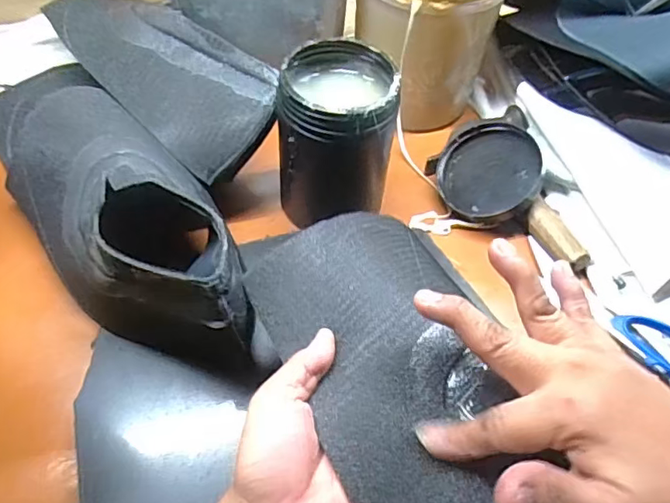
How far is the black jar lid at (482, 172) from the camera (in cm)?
51.2
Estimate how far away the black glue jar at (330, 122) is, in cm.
46.0
